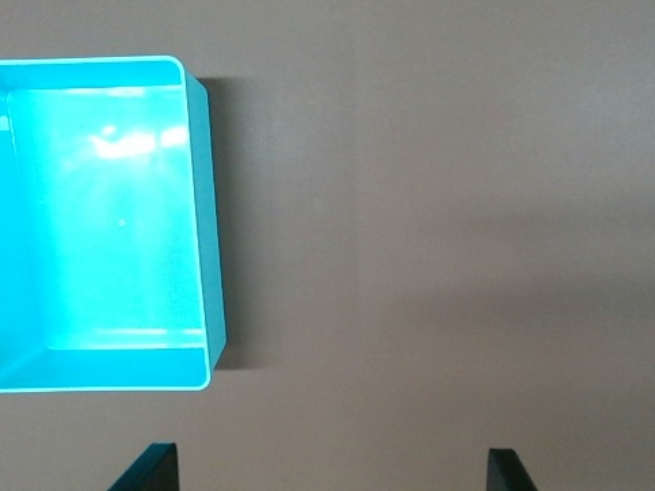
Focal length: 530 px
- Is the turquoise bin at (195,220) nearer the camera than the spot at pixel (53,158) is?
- Yep
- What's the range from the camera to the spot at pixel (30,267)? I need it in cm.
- 63.0 cm
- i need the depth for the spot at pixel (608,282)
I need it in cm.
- 58.7 cm
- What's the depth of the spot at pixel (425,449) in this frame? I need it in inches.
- 24.9 in
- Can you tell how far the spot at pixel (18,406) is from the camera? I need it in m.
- 0.663 m
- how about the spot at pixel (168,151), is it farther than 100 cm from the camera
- Nope
